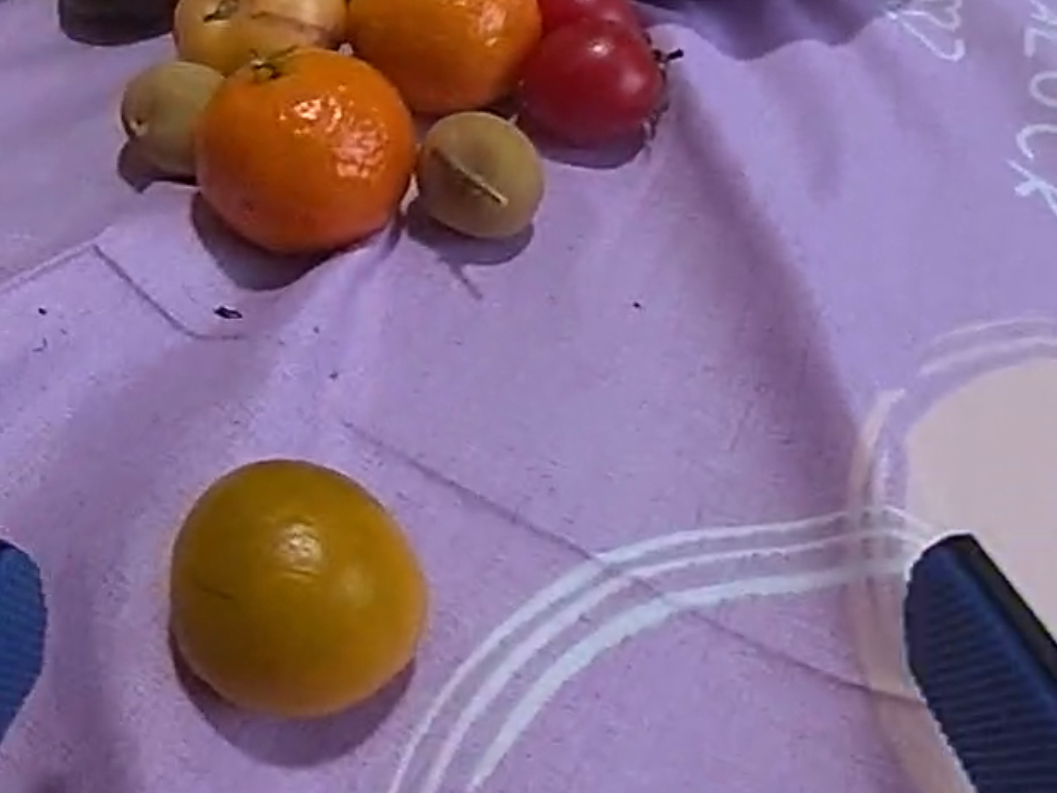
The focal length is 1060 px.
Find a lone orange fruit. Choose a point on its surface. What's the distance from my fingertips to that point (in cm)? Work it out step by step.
Where the fingertips would meet: at (478, 545), depth ≈ 12.9 cm
Lone orange fruit: at (297, 586), depth ≈ 13.7 cm
Ahead = object depth − fingertip depth = 13.7 − 12.9 = 0.8 cm
Right of the fingertips ≈ -2.5 cm
Down from the fingertips ≈ 0.8 cm
Total distance = √(ahead² + right² + down²) = √(0.8² + (-2.5)² + 0.8²) = 2.7 cm
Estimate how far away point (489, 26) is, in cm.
25.1
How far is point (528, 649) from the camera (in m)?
0.17
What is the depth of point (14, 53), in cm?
29.1
